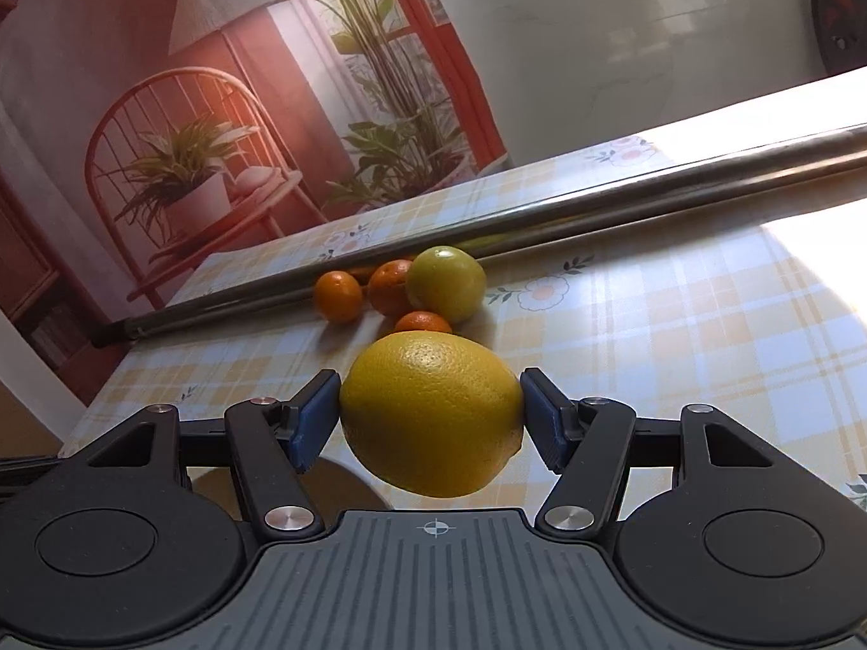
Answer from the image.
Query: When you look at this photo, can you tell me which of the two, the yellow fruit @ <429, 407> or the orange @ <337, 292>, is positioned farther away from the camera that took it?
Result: orange
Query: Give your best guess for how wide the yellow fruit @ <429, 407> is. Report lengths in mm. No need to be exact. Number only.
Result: 50
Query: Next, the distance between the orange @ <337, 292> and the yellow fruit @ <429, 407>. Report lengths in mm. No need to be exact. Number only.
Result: 224
